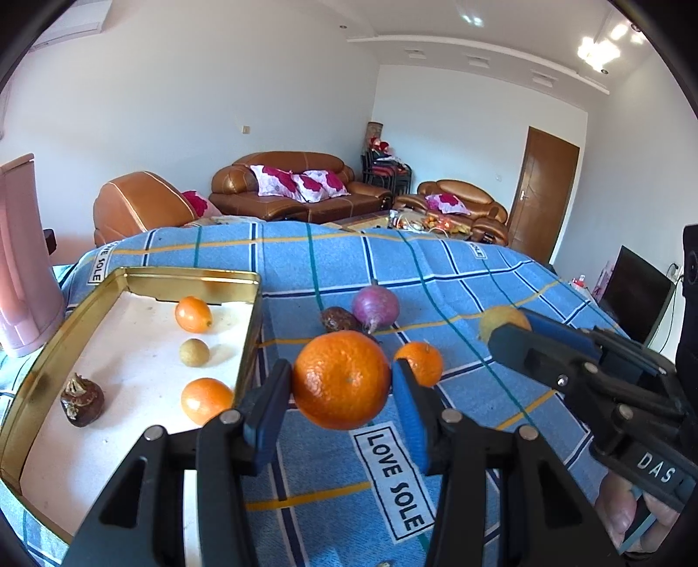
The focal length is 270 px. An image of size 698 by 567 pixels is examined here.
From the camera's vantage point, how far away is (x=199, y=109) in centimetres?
173.0

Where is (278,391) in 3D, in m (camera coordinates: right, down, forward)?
(-0.024, 0.035, 0.094)

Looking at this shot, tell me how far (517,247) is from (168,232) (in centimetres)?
445.3

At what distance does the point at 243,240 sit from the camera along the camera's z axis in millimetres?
334

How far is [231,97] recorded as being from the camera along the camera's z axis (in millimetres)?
1907

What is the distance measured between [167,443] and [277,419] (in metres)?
0.041

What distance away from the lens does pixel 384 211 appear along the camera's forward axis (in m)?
3.258

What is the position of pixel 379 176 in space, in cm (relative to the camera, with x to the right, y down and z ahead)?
(56.2, -180.6, 362.7)

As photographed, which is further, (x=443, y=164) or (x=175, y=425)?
(x=443, y=164)

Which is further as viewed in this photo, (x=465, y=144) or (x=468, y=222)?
(x=465, y=144)

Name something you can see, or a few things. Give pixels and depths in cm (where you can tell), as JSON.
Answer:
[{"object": "purple bulb", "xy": [374, 307], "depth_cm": 27.4}, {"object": "gold tin tray", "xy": [251, 344], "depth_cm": 19.9}, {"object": "pale round fruit", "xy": [195, 351], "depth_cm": 20.1}, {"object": "large orange mandarin", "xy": [341, 380], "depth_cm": 10.5}, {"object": "blue checked cloth", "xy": [436, 279], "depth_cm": 38.2}, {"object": "dark brown fruit", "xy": [83, 400]}]

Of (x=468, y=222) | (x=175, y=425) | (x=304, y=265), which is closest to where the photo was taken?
(x=175, y=425)

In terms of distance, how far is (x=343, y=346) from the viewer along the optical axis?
0.373 ft

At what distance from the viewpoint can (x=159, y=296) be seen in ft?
0.887

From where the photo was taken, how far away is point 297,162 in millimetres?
2700

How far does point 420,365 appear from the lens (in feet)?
0.705

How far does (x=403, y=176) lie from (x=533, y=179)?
2.089m

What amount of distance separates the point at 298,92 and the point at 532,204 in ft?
12.007
